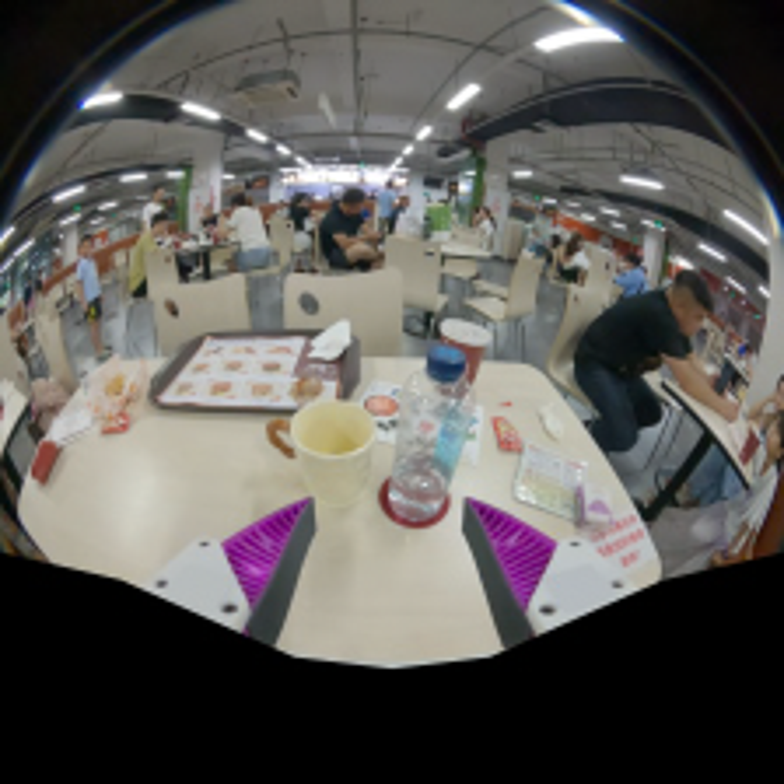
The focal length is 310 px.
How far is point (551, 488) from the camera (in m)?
0.380
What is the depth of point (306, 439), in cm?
33.9
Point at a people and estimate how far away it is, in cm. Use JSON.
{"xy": [631, 337], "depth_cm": 89.8}
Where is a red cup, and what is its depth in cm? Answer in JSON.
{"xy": [470, 337], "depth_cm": 48.2}
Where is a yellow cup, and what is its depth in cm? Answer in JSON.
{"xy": [334, 442], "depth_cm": 37.0}
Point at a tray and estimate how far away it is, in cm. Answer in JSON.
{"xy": [348, 372], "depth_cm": 52.9}
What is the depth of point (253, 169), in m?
5.049
